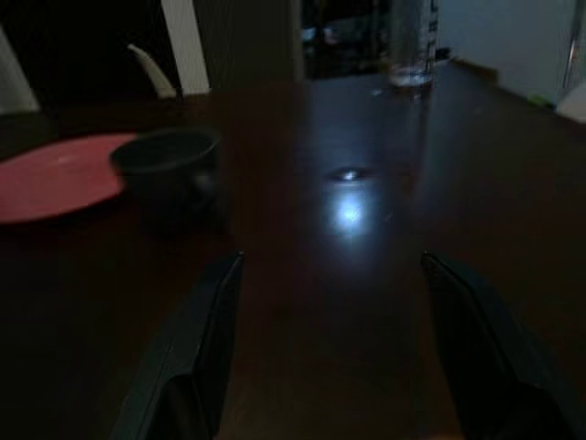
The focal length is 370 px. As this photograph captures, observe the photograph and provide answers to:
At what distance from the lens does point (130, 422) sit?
61mm

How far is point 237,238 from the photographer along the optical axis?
277 millimetres

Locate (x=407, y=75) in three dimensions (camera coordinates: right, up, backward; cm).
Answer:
(18.3, 22.2, -59.7)

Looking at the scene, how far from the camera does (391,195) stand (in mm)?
311

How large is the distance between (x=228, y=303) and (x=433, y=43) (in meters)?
0.63

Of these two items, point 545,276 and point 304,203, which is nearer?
point 545,276

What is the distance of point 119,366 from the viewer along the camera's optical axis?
7.62 inches

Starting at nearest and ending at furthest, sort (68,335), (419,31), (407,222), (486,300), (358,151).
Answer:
(486,300)
(68,335)
(407,222)
(358,151)
(419,31)

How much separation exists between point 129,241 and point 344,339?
0.18 meters

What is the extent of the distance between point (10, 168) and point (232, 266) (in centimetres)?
46.6

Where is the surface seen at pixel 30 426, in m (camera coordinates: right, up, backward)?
(-0.121, -0.098, -0.171)

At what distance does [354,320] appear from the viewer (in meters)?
0.20

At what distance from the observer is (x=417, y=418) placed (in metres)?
0.16

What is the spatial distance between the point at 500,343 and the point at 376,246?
18.6 cm

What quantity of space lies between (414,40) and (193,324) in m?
0.63

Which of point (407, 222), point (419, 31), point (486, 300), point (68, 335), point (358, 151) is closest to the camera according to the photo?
point (486, 300)

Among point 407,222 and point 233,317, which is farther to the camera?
point 407,222

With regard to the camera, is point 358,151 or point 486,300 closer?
point 486,300

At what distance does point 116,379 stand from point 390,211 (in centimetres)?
21.3

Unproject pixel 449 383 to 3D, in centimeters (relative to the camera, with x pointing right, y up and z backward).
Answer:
(3.7, -4.1, -8.9)

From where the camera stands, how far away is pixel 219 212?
0.31m

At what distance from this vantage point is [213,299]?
0.08m

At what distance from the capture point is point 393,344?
0.19 metres
